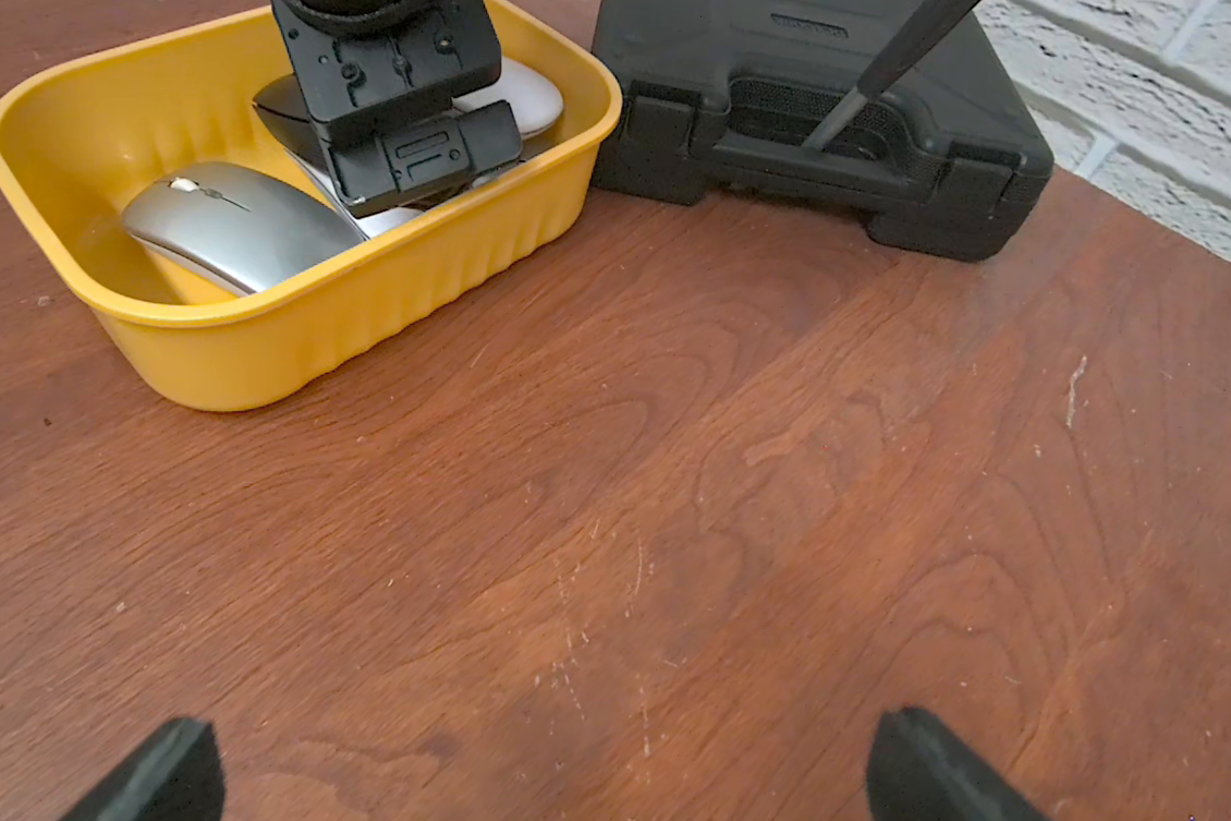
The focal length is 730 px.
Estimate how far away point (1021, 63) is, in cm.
50.6
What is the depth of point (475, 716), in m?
0.221
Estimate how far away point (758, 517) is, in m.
0.277
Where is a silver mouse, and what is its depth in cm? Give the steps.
Position in the image: (247, 230)
Edge pixels: (213, 283), (271, 176)
Span in pixels = sqrt((271 - 213)**2 + (283 - 176)**2) = 122 px
Actual span ~ 5.3 cm
Distance from the camera = focal length * actual span / span in pixels = 730 * 5.3 / 122 = 31.7 cm
